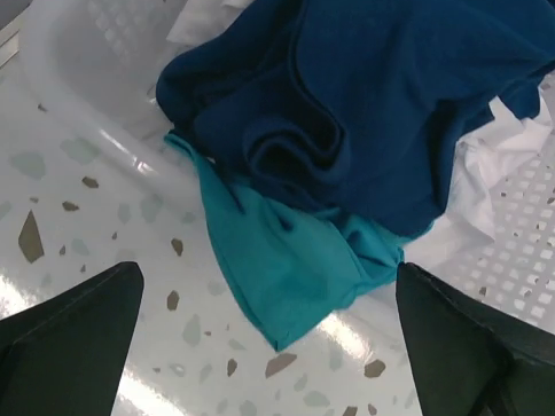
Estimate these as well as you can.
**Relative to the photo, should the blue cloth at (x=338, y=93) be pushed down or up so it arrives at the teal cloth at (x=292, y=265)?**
down

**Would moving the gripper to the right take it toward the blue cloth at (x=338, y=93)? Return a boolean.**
true

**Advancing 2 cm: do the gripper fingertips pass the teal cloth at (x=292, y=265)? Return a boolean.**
false

